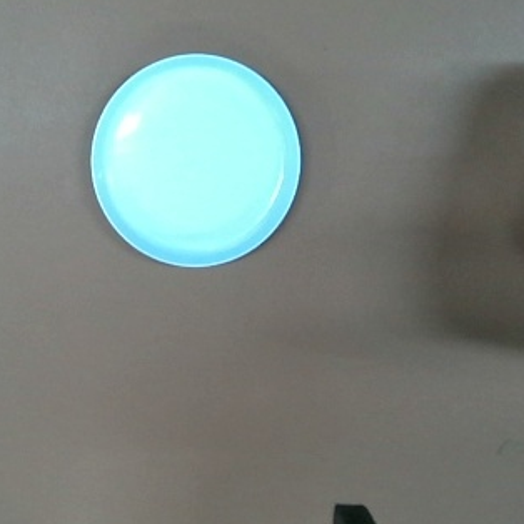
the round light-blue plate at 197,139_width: 7.3 inches
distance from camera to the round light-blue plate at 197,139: 22.8 inches
